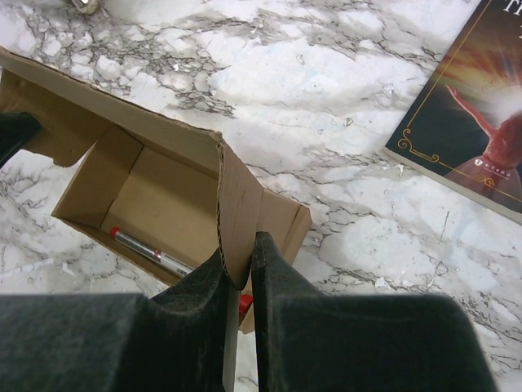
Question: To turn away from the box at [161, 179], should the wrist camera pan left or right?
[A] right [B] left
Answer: [A] right

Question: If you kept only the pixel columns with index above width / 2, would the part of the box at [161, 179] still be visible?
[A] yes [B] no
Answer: [B] no

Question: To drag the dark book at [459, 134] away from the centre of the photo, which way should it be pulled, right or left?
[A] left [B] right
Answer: [B] right

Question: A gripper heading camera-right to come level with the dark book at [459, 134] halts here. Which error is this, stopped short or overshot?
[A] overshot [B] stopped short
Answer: [B] stopped short

